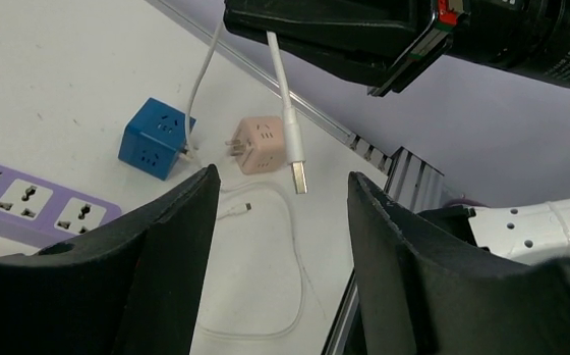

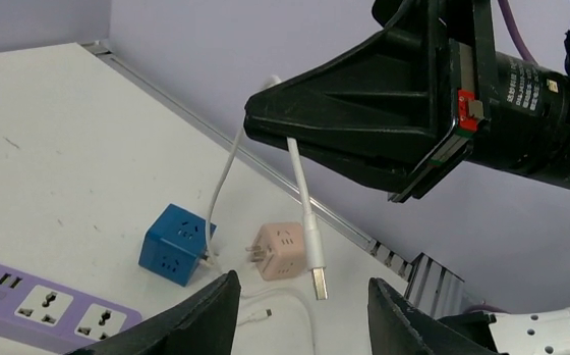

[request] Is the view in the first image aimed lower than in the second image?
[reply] Yes
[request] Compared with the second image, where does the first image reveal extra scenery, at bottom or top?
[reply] Bottom
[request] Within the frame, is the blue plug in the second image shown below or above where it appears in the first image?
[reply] Below
